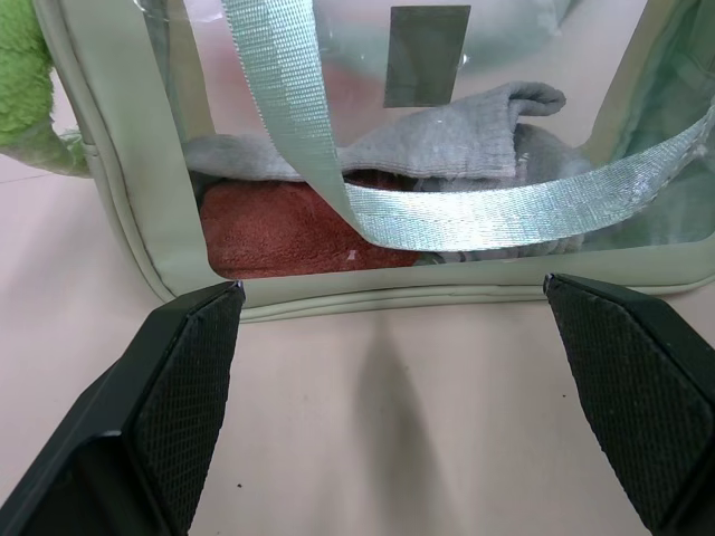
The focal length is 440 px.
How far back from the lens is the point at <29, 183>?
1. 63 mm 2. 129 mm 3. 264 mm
3.
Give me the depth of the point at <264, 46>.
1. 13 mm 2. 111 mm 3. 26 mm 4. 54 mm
2.
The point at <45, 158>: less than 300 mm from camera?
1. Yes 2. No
1.
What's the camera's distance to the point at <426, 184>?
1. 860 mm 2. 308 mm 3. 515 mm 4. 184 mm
4.
